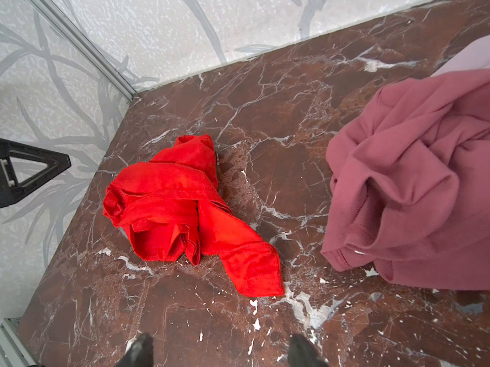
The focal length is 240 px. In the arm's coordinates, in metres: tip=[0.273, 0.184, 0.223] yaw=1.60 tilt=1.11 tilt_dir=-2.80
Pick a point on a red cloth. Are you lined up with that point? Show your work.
Red cloth: pixel (443, 182)
Where the gripper would land, going straight down: (322, 356)
Offset right in the image ≈ 0.129 m
Offset up in the image ≈ 0.104 m
Image right, in the arm's axes = (cos(yaw), sin(yaw)) = (cos(1.60), sin(1.60)) = (-0.029, 1.000)
Image up, in the arm's axes = (-sin(yaw), cos(yaw)) = (-1.000, -0.029)
Move = offset right · image right + offset up · image up = 0.129 · (-0.029, 1.000) + 0.104 · (-1.000, -0.029) = (-0.108, 0.126) m
New position = tip + move = (0.273, 0.184) + (-0.108, 0.126) = (0.165, 0.310) m
Length of the move = √((-0.108)² + 0.126²) = 0.166 m
Lined up (within 0.02 m)? 0.166 ≥ 0.02, so no
